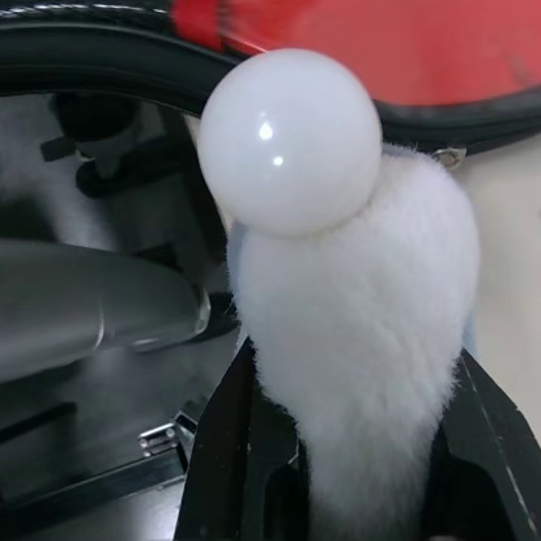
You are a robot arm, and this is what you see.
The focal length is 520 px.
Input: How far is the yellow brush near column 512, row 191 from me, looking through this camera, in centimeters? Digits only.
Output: Yellow brush not visible
